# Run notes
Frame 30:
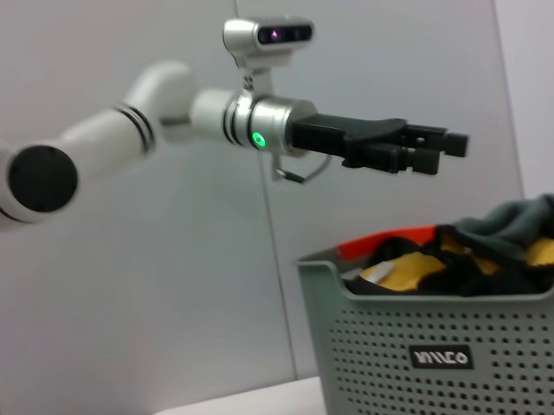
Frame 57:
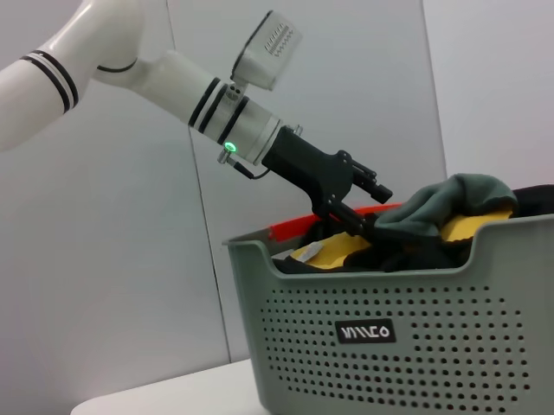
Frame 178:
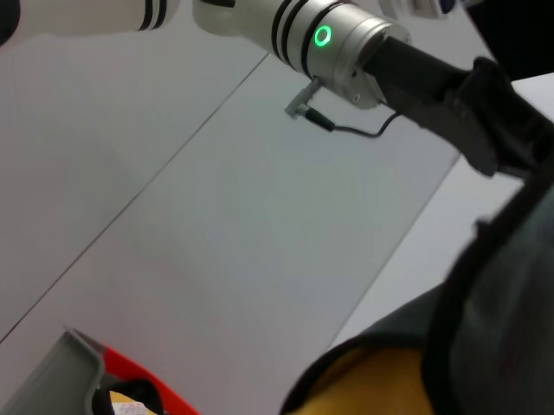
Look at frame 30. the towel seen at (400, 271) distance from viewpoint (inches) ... 21.6
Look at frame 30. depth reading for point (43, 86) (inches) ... 27.0
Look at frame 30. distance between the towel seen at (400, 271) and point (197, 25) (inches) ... 16.8
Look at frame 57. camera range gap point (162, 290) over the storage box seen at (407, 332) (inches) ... 11.0
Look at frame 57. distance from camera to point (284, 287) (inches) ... 20.0
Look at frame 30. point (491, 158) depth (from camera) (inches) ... 30.9
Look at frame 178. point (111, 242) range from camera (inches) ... 25.7
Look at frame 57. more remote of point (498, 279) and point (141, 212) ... point (141, 212)
